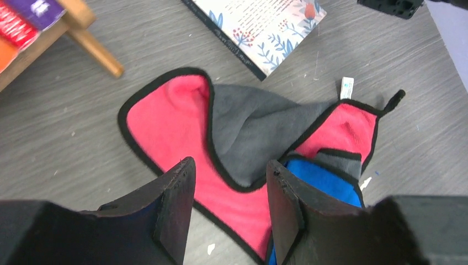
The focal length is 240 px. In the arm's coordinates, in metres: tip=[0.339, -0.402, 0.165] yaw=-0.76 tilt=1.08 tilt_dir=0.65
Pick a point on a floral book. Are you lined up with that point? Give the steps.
Floral book: pixel (265, 27)
Going straight down, the gripper lands at: (198, 169)
Gap right in the picture ≈ 0.073 m
Gap up in the picture ≈ 0.176 m
Picture right, in the arm's axes = (cos(yaw), sin(yaw)) = (cos(-0.76), sin(-0.76)) = (0.725, -0.689)
Picture up, in the arm's axes = (-sin(yaw), cos(yaw)) = (0.689, 0.725)
Move = gap right · picture right + gap up · picture up = 0.073 · (0.725, -0.689) + 0.176 · (0.689, 0.725) = (0.174, 0.077) m
Target = tip + move = (0.339, -0.402) + (0.174, 0.077) = (0.513, -0.325) m
Length of the move = √(0.174² + 0.077²) = 0.190 m
Lined up (within 0.02 m)? 0.190 ≥ 0.02, so no
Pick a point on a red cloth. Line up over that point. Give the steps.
Red cloth: pixel (171, 116)
Going straight down, the gripper lands at: (198, 169)
Gap right in the picture ≈ -0.034 m
Gap up in the picture ≈ 0.059 m
Picture right, in the arm's axes = (cos(yaw), sin(yaw)) = (cos(-0.76), sin(-0.76)) = (0.725, -0.689)
Picture up, in the arm's axes = (-sin(yaw), cos(yaw)) = (0.689, 0.725)
Move = gap right · picture right + gap up · picture up = -0.034 · (0.725, -0.689) + 0.059 · (0.689, 0.725) = (0.016, 0.066) m
Target = tip + move = (0.339, -0.402) + (0.016, 0.066) = (0.355, -0.336) m
Length of the move = √(0.016² + 0.066²) = 0.068 m
Lined up already (within 0.02 m)? 0.068 ≥ 0.02, so no
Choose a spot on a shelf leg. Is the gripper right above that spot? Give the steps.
Shelf leg: pixel (91, 44)
Going straight down, the gripper lands at: (198, 169)
Gap right in the picture ≈ -0.111 m
Gap up in the picture ≈ 0.112 m
Picture right, in the arm's axes = (cos(yaw), sin(yaw)) = (cos(-0.76), sin(-0.76)) = (0.725, -0.689)
Picture up, in the arm's axes = (-sin(yaw), cos(yaw)) = (0.689, 0.725)
Move = gap right · picture right + gap up · picture up = -0.111 · (0.725, -0.689) + 0.112 · (0.689, 0.725) = (-0.003, 0.158) m
Target = tip + move = (0.339, -0.402) + (-0.003, 0.158) = (0.336, -0.244) m
Length of the move = √((-0.003)² + 0.158²) = 0.158 m
Lined up (within 0.02 m)? 0.158 ≥ 0.02, so no
